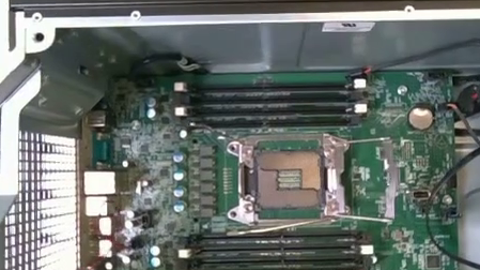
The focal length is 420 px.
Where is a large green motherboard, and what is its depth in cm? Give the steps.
Pixel: (283, 188)
Opposite edges: (125, 230), (425, 207)
Apparent size = sqrt((425 - 125)^2 + (230 - 207)^2) = 301 px
True size ≈ 25.4 cm
Depth = focal length * true size / apparent size = 420 * 25.4 / 301 = 35.4 cm
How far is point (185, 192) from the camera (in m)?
0.35
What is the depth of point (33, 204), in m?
0.26
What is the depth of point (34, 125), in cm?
25.8
